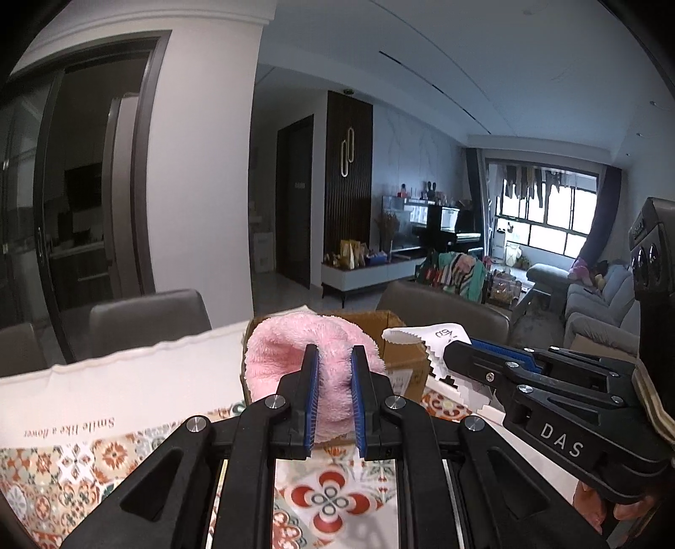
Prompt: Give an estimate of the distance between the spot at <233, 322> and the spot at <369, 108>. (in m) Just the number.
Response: 2.77

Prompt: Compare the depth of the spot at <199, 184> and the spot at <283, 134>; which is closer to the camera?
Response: spot at <199, 184>

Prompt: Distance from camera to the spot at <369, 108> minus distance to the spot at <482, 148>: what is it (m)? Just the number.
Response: -1.15

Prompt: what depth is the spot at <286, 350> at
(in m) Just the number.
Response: 0.13

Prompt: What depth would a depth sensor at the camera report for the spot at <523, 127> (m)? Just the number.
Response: 2.53

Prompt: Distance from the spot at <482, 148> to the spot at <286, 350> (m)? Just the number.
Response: 5.19

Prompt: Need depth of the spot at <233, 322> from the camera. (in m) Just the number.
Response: 1.53

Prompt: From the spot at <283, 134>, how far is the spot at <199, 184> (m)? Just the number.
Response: 2.41

